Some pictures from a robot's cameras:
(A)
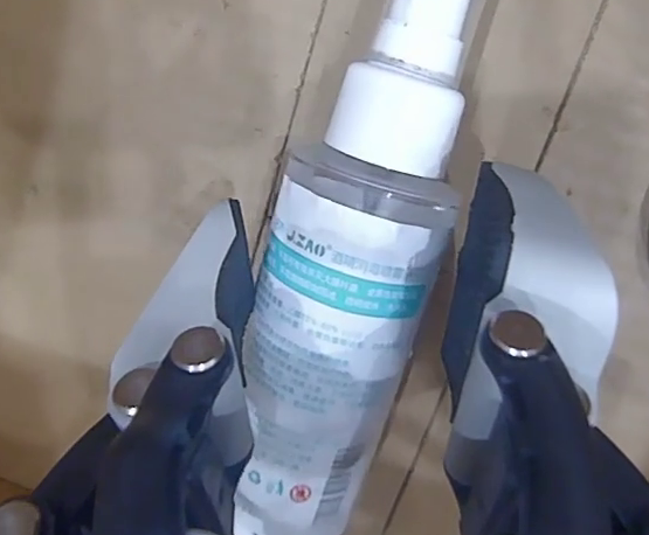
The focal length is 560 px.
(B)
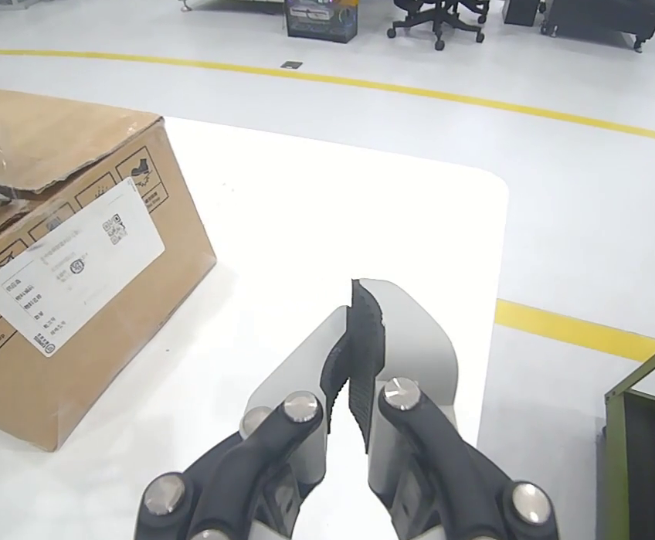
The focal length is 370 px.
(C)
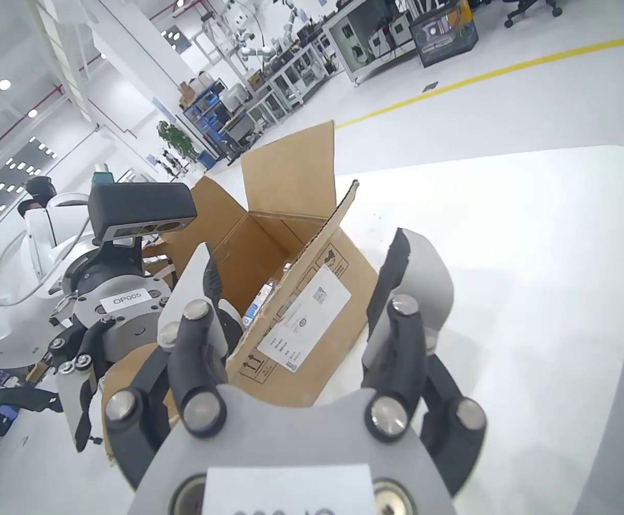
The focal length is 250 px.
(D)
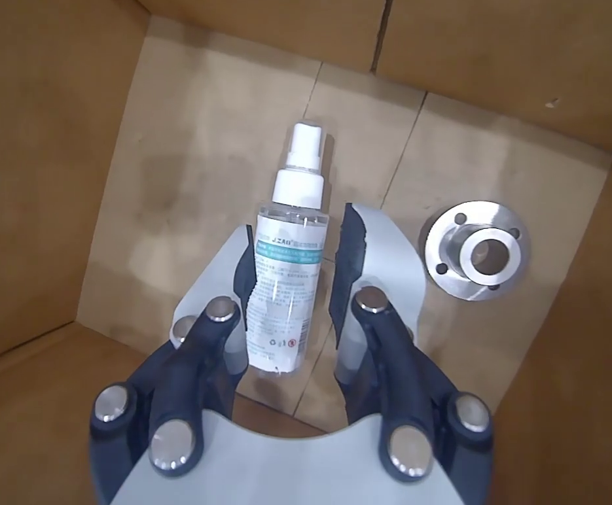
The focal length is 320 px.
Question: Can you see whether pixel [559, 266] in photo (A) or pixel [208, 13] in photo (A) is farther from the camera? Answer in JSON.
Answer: {"result": "pixel [208, 13] in photo (A)"}

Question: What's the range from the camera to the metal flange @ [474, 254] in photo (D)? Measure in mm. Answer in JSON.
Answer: {"result_mm": 174}

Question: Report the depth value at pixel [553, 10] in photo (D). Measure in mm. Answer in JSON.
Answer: {"result_mm": 84}

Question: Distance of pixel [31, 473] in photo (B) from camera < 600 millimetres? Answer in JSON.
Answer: {"result": true}

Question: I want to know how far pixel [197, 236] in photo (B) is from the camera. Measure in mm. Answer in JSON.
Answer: {"result_mm": 397}

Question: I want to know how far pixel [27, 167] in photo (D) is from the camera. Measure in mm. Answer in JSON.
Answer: {"result_mm": 149}

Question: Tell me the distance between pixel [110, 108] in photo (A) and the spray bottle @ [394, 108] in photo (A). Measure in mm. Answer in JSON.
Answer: {"result_mm": 83}

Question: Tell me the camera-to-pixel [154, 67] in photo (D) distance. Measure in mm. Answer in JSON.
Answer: {"result_mm": 191}

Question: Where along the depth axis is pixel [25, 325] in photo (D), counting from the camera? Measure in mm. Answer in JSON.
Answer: {"result_mm": 183}

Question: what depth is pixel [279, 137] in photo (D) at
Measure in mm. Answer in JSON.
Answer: {"result_mm": 188}

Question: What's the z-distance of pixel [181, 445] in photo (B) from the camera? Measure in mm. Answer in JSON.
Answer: {"result_mm": 298}

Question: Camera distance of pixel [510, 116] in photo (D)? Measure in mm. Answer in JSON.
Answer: {"result_mm": 164}

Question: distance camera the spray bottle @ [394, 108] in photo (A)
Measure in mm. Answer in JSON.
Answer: {"result_mm": 104}

